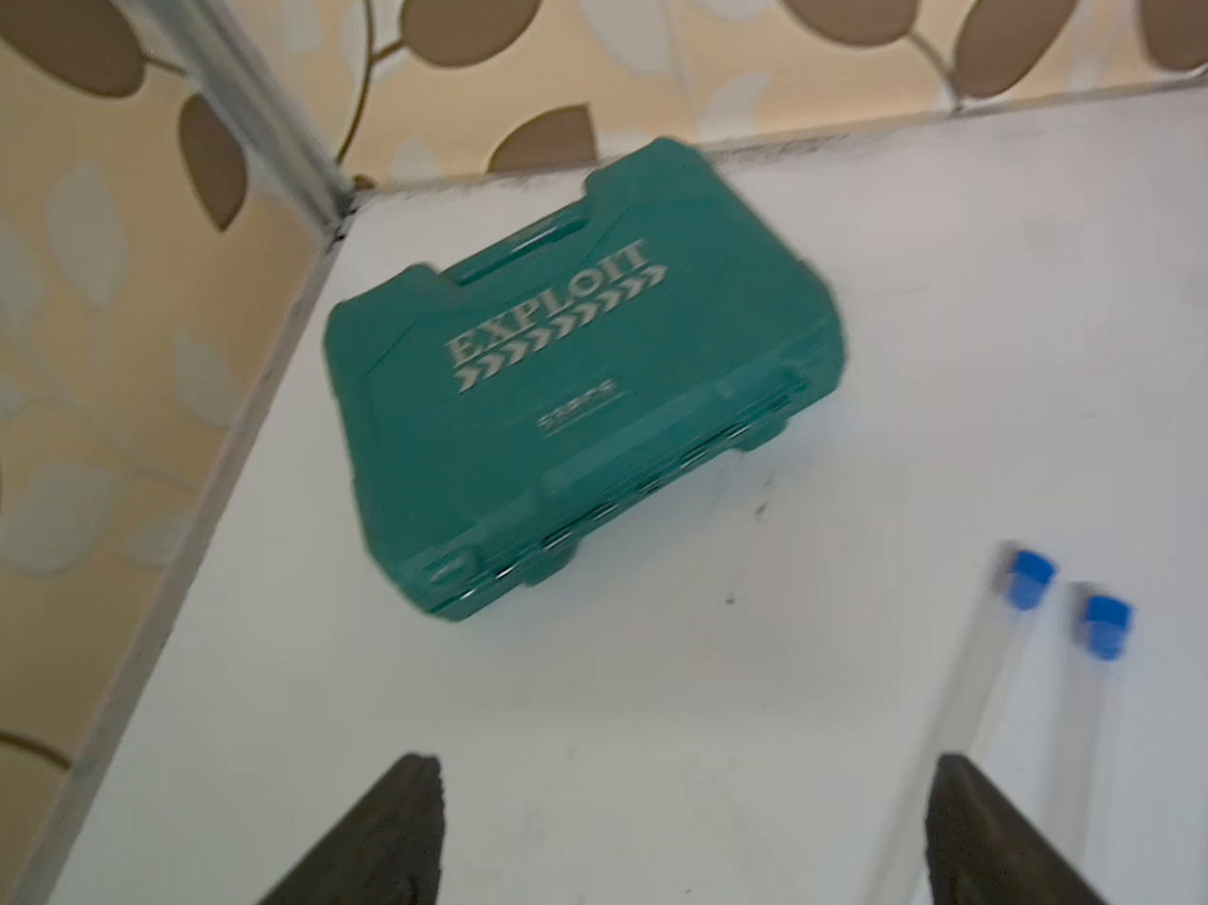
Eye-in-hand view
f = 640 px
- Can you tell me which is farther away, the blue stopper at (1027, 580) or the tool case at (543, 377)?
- The tool case
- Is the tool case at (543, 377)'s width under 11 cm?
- No
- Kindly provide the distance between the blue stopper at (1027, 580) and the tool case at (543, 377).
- Around 22.9 cm
